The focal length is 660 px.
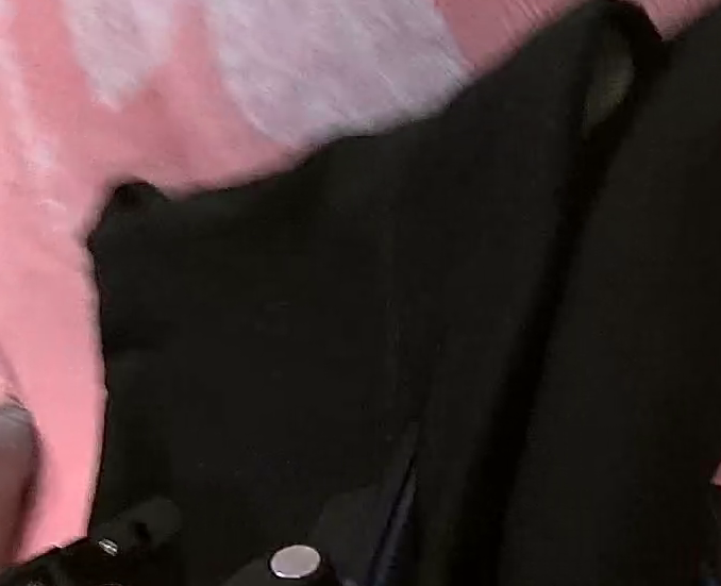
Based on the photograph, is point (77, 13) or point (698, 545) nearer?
point (698, 545)

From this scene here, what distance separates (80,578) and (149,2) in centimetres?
23.0

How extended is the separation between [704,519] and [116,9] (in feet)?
1.021

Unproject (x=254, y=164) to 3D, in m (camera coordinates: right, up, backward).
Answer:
(-0.046, 0.053, -0.271)

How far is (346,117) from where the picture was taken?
23.4cm

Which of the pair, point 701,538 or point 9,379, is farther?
point 9,379

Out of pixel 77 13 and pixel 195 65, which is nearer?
pixel 195 65

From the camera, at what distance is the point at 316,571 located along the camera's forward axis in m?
0.083

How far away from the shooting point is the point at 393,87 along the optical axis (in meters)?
0.216

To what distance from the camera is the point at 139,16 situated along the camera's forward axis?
0.272 meters

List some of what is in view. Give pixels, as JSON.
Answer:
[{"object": "pants", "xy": [505, 299]}]

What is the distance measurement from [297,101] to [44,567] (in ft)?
0.625

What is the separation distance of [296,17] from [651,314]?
18.3 centimetres

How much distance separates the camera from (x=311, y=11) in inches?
8.64

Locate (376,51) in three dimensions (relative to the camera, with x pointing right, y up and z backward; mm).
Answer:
(3, 81, -213)

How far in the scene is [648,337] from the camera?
88mm

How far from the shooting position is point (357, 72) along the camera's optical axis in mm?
221

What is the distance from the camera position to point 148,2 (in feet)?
0.870
